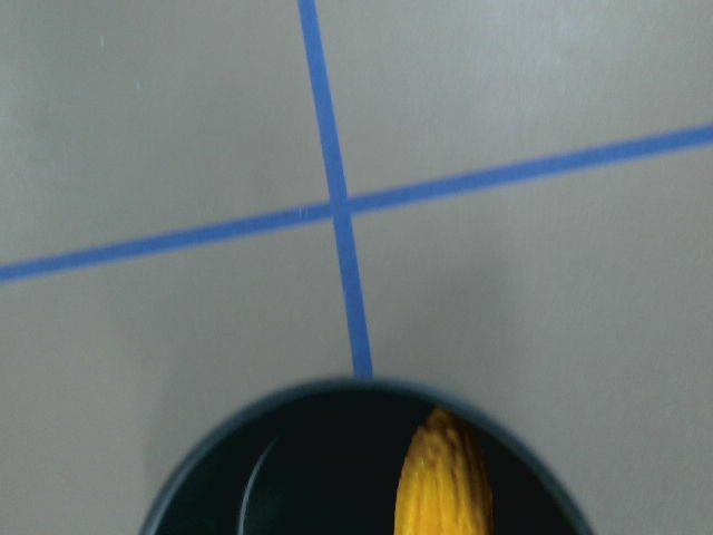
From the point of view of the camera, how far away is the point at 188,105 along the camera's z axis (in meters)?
0.304

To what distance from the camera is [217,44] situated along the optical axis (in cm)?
30.6

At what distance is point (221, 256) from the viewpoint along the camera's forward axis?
28.9 centimetres

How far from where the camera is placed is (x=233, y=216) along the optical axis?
291mm

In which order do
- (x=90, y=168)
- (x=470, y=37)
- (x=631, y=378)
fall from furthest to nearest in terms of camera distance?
(x=90, y=168) > (x=470, y=37) > (x=631, y=378)

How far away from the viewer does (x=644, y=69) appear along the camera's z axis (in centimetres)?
26.5

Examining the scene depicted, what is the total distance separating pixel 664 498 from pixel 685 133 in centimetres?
17.8

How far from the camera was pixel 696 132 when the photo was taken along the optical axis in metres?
0.257

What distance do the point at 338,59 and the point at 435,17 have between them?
5.9 centimetres

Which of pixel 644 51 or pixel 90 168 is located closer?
pixel 644 51

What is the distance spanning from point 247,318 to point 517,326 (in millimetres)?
143

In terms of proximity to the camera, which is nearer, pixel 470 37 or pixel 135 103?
pixel 470 37

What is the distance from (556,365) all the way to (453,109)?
144mm

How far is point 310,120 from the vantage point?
0.291m

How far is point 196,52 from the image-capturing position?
30.8cm

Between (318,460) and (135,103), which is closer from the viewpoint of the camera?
(318,460)

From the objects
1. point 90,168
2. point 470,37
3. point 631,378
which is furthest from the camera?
point 90,168

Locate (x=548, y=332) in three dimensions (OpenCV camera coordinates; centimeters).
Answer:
(9.6, 3.3, 25.7)

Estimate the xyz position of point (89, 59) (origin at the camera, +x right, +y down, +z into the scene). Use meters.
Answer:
(-0.167, -0.129, 0.320)

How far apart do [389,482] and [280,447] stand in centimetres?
5.8

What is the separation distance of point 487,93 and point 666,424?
188mm

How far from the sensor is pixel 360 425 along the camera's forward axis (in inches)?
10.25

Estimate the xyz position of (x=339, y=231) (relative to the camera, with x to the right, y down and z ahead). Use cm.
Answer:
(-1.0, -1.9, 28.0)
